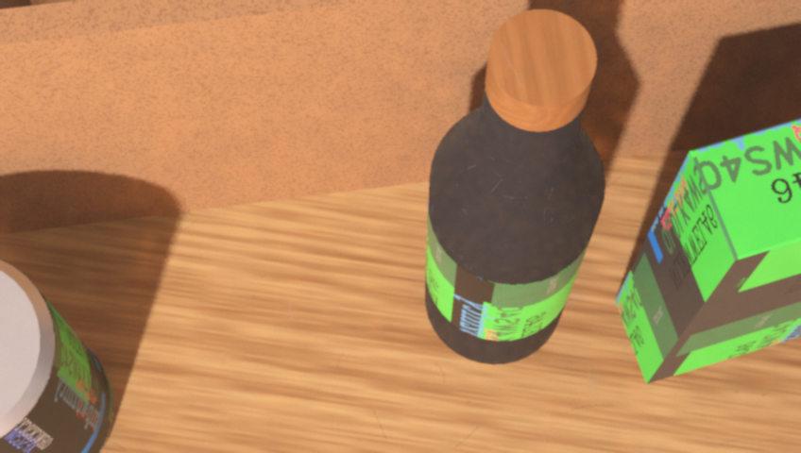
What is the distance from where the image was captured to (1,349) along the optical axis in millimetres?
477

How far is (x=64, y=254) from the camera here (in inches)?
23.81

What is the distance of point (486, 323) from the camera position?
20.78 inches

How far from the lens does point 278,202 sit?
0.613 metres

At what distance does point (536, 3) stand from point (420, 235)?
162mm

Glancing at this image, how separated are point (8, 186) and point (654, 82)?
0.264m

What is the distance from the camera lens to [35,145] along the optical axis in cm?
52.6

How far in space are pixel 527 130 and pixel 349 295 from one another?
221 mm

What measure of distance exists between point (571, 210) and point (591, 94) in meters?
0.117

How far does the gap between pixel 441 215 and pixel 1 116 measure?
0.550 ft

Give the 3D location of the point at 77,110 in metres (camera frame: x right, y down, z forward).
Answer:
(-0.118, -0.042, 0.503)

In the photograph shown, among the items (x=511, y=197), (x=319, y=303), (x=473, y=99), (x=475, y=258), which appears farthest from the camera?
(x=319, y=303)

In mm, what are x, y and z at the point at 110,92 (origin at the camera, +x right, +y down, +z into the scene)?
(-104, -48, 493)

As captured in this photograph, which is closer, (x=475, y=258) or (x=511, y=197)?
(x=511, y=197)

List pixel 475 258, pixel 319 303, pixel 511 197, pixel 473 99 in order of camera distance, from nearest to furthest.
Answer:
1. pixel 511 197
2. pixel 475 258
3. pixel 473 99
4. pixel 319 303

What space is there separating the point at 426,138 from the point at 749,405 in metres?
0.178

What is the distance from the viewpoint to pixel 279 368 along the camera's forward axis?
0.587 metres

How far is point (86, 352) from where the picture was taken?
543 mm

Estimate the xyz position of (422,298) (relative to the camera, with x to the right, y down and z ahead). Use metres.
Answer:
(0.010, 0.031, 0.597)

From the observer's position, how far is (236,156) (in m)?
0.561

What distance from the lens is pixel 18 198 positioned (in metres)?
0.573

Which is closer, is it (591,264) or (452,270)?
(452,270)

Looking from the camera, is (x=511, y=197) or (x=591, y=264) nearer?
(x=511, y=197)
